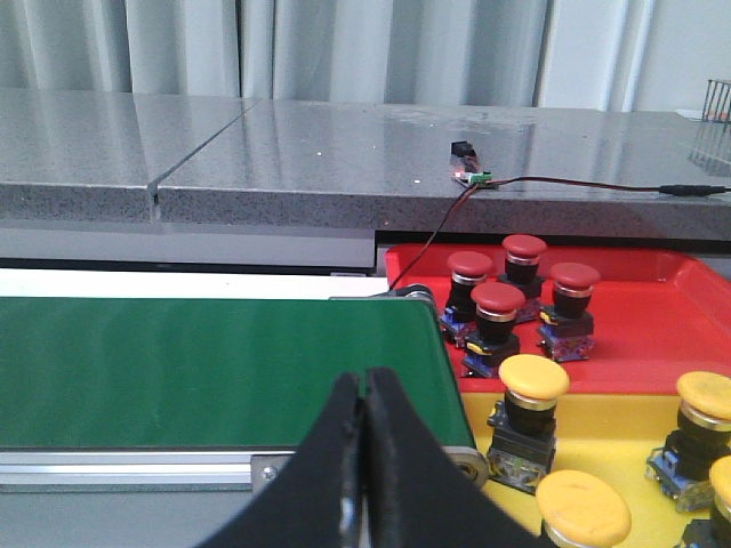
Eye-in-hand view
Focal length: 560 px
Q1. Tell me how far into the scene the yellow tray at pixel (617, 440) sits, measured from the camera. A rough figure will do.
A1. 381 mm

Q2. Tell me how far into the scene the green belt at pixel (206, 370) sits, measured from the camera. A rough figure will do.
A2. 330 mm

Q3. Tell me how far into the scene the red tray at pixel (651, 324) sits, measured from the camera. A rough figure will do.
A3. 521 mm

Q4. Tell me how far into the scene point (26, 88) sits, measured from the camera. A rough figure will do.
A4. 1134 mm

